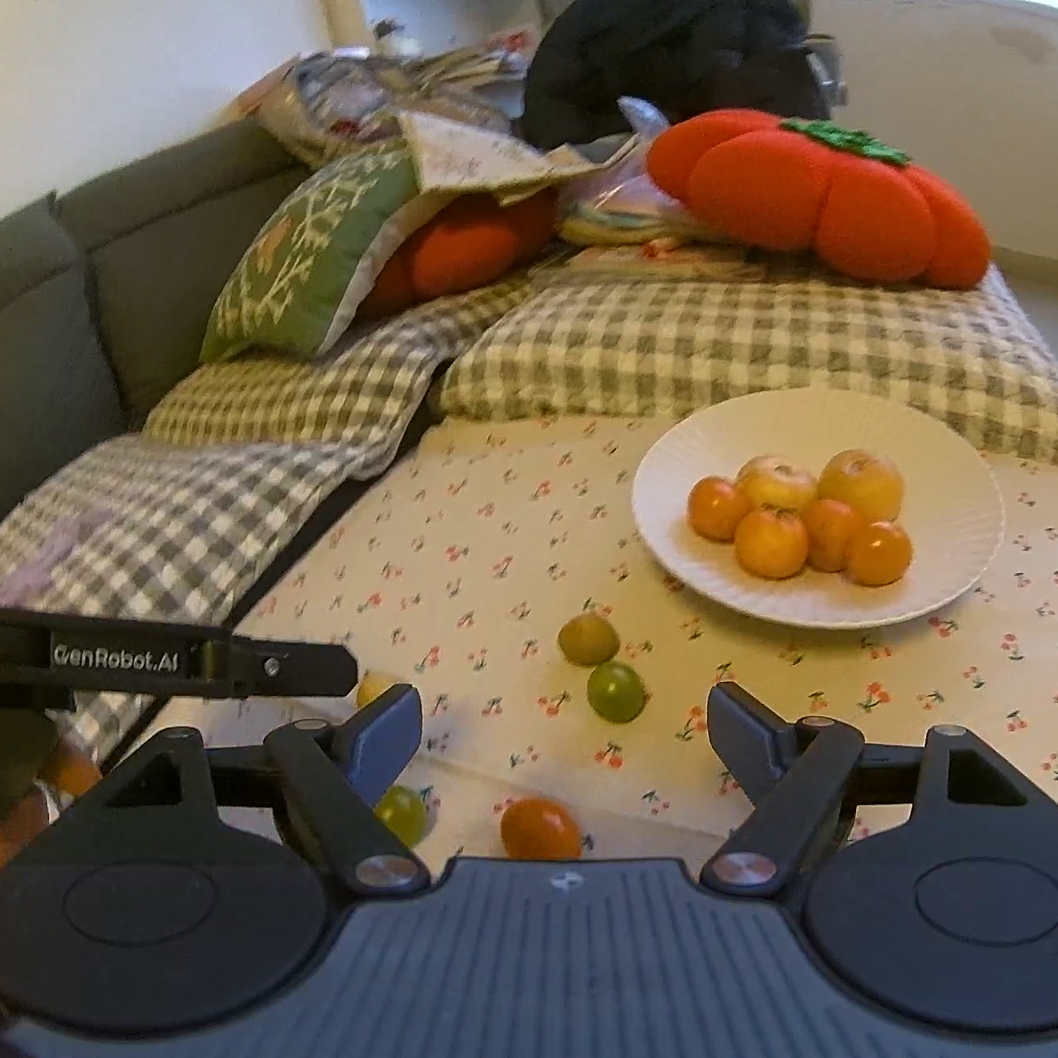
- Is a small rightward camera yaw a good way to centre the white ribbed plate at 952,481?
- Yes
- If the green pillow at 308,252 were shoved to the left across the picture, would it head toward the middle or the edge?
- The edge
